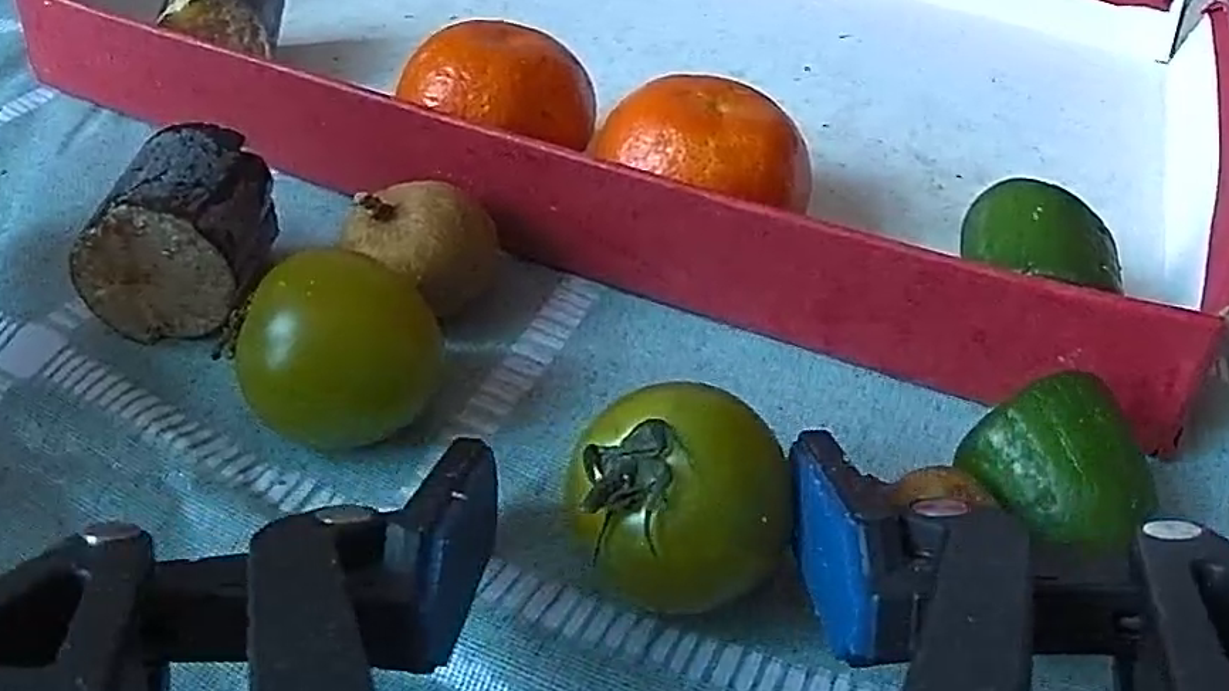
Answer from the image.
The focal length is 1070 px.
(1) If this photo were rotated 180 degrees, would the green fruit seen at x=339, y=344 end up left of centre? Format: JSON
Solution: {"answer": "no"}
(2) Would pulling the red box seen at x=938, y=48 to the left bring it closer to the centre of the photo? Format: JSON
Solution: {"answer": "yes"}
